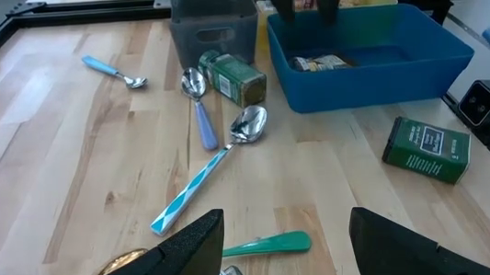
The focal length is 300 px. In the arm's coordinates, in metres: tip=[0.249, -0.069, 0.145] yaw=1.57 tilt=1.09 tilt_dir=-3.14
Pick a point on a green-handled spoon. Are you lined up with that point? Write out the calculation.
Green-handled spoon: pixel (291, 242)
Where the gripper would land if lowered vertically: below the picture
Offset right in the picture ≈ 0.016 m
Offset up in the picture ≈ 0.075 m
Picture right, in the arm's axes = (cos(yaw), sin(yaw)) = (cos(1.57), sin(1.57)) = (0.001, 1.000)
Picture up, in the arm's axes = (-sin(yaw), cos(yaw)) = (-1.000, 0.001)
Move = offset right * picture right + offset up * picture up = 0.016 * (0.001, 1.000) + 0.075 * (-1.000, 0.001) = (-0.075, 0.016) m
New position = tip + move = (0.249, -0.069) + (-0.075, 0.016) = (0.174, -0.053) m
Distance to move = sqrt((-0.075)^2 + 0.016^2) = 0.077 m
Lined up (within 0.02 m)? 0.077 >= 0.02, so no
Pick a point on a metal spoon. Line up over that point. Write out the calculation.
Metal spoon: pixel (246, 128)
Where the gripper would land if lowered vertically: below the picture
Offset right in the picture ≈ -0.030 m
Offset up in the picture ≈ 0.226 m
Picture right, in the arm's axes = (cos(yaw), sin(yaw)) = (cos(1.57), sin(1.57)) = (0.001, 1.000)
Picture up, in the arm's axes = (-sin(yaw), cos(yaw)) = (-1.000, 0.001)
Move = offset right * picture right + offset up * picture up = -0.030 * (0.001, 1.000) + 0.226 * (-1.000, 0.001) = (-0.226, -0.030) m
New position = tip + move = (0.249, -0.069) + (-0.226, -0.030) = (0.023, -0.099) m
Distance to move = sqrt((-0.226)^2 + (-0.030)^2) = 0.228 m
Already lined up (within 0.02 m)? 0.228 >= 0.02, so no
